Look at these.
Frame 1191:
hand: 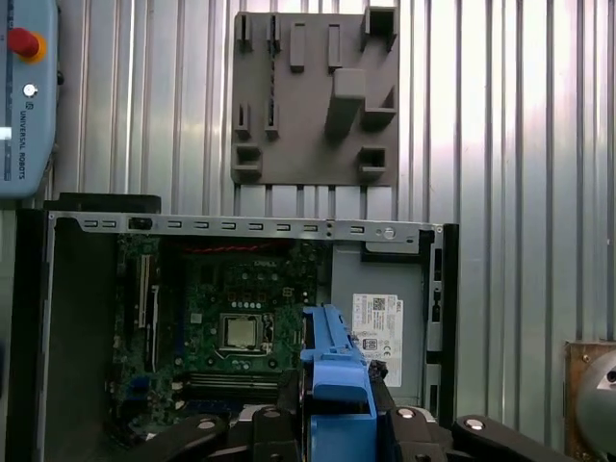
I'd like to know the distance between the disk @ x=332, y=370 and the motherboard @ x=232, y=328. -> The actual distance between the disk @ x=332, y=370 and the motherboard @ x=232, y=328 is close to 34.5 cm.
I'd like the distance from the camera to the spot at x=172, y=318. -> The estimated depth of the spot at x=172, y=318 from the camera is 42.3 cm.
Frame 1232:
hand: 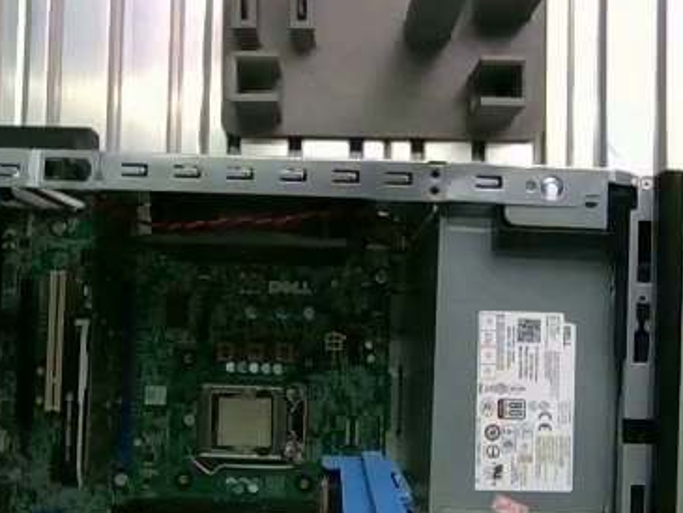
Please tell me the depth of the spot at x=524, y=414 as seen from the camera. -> From where the picture was taken, the spot at x=524, y=414 is about 31.6 cm away.
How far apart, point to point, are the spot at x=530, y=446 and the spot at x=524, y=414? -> A string stretched from the spot at x=530, y=446 to the spot at x=524, y=414 would measure 1.4 cm.
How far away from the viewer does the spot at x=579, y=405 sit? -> The z-distance from the camera to the spot at x=579, y=405 is 31.7 cm.
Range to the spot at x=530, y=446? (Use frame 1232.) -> The spot at x=530, y=446 lies at roughly 31.5 cm from the camera.
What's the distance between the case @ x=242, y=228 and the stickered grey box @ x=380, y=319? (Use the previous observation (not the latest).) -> The distance from the case @ x=242, y=228 to the stickered grey box @ x=380, y=319 is 13.7 cm.
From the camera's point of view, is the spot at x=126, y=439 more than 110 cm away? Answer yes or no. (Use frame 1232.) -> no
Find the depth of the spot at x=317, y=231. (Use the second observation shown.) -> From where the picture was taken, the spot at x=317, y=231 is about 32.2 cm away.
